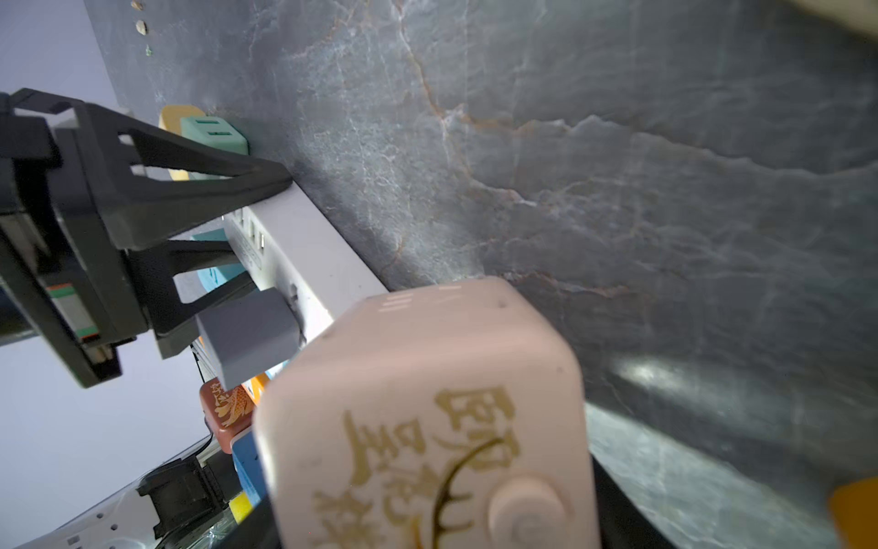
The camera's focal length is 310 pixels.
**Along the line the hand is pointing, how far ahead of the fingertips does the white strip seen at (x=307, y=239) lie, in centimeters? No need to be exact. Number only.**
8

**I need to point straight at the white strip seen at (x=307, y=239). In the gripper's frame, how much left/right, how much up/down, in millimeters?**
65 left, 34 up

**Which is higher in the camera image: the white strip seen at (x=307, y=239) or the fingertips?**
the white strip seen at (x=307, y=239)

